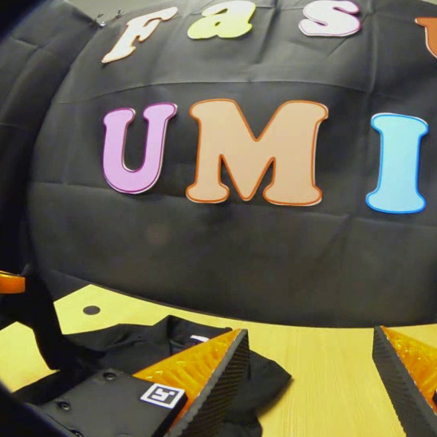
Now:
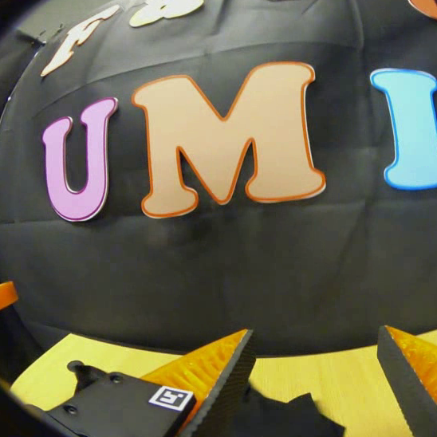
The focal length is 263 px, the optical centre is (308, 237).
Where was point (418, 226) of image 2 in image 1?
[385, 240]
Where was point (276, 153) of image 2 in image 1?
[289, 171]
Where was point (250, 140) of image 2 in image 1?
[272, 159]
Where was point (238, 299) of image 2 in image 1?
[239, 272]
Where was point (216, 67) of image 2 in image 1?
[256, 95]
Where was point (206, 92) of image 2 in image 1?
[246, 116]
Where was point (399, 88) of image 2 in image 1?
[393, 131]
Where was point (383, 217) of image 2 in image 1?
[360, 229]
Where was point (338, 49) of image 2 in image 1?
[351, 91]
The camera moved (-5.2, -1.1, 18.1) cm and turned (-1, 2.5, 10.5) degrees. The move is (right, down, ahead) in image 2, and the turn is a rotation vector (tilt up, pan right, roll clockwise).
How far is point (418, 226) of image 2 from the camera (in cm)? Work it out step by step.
Same point in image 1: (385, 240)
Lens distortion: too large to triangulate
Depth ≈ 51.0 cm
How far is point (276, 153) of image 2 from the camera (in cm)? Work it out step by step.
Same point in image 1: (289, 171)
Lens distortion: too large to triangulate
Depth ≈ 45.4 cm
